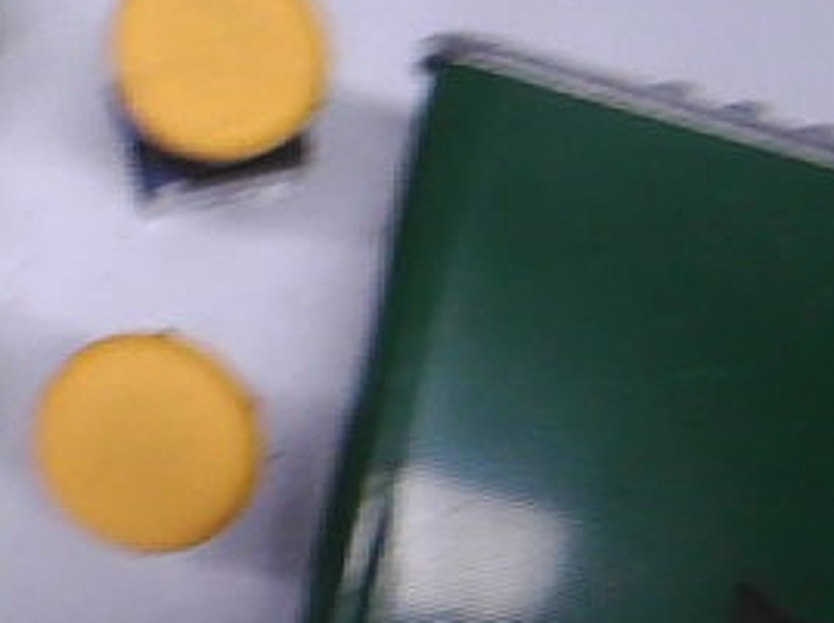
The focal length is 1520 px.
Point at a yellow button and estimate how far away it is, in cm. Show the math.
Position in the image: (147, 435)
Endpoints: (38, 443), (261, 443)
Span in the image = 261 - 38 = 223 px
Physical span ≈ 3.8 cm
Depth = focal length × physical span / span in the image = 1520 × 3.8 / 223 = 25.9 cm
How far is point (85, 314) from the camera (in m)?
0.331
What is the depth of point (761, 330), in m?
0.270
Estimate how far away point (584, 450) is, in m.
0.267
